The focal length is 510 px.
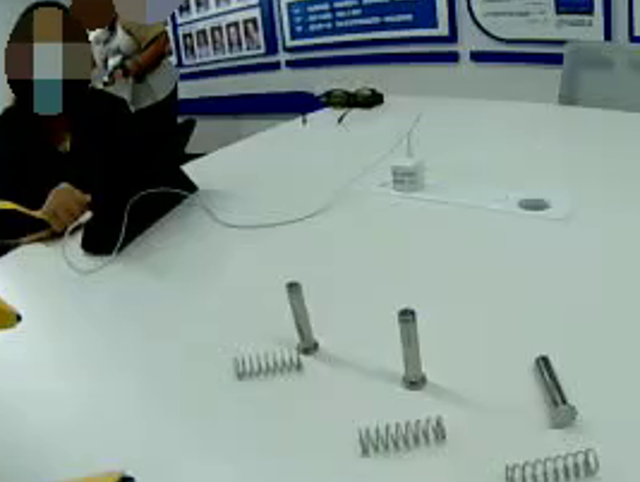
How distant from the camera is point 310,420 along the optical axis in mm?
316

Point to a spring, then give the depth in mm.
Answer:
[552, 476], 227 mm

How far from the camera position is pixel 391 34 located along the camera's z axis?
8.147ft

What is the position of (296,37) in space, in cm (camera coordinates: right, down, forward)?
(-18.3, -123.8, 291.6)

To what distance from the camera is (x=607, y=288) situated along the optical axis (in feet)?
1.245

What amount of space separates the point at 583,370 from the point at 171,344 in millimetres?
334

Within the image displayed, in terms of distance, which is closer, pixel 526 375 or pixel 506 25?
pixel 526 375

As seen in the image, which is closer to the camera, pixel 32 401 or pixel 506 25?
pixel 32 401

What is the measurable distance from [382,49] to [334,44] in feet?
1.089

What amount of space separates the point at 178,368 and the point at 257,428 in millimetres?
108

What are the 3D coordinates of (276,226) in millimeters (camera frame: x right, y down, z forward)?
(-54, -18, 622)

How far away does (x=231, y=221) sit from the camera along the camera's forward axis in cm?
66.0

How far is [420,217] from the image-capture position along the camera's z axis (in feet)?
1.888

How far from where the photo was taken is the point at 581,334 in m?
0.335

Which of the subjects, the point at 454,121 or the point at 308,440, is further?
the point at 454,121

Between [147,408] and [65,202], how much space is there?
50.6cm

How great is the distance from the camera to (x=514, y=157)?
72.4 cm

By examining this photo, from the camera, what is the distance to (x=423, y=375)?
328 mm
